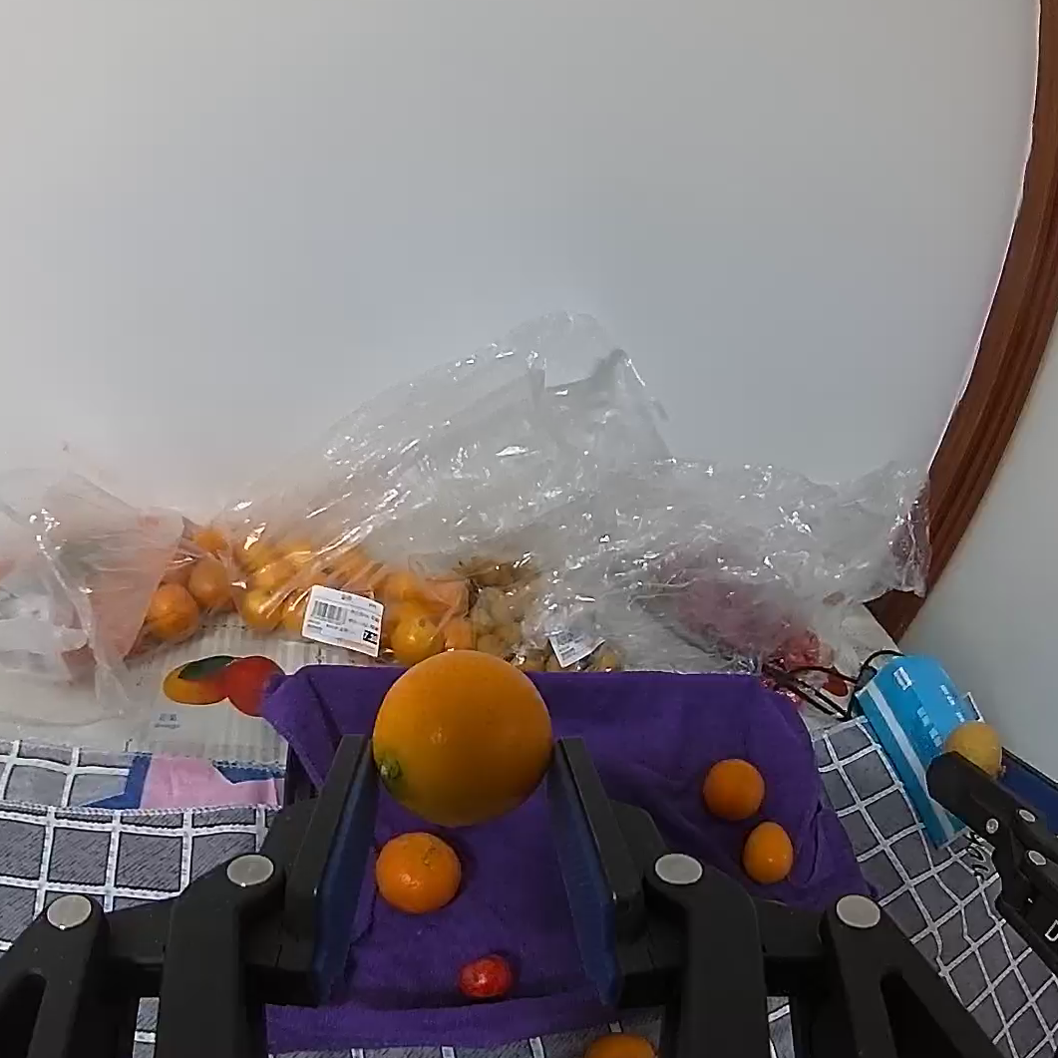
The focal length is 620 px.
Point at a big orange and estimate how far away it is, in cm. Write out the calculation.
Location: (463, 739)
Endpoints: (383, 781), (540, 696)
Apparent span = √((540 − 383)² + (781 − 696)²) = 179 px
Actual span ≈ 3.3 cm
Depth = focal length × actual span / apparent span = 620 × 3.3 / 179 = 11.4 cm
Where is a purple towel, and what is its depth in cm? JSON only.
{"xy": [632, 724], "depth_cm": 39.1}
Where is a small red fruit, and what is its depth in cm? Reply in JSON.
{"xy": [485, 975], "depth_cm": 24.4}
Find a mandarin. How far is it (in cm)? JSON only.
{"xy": [418, 871], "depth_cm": 27.1}
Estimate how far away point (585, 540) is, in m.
0.41
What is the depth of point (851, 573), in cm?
48.7
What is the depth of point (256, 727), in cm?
35.6
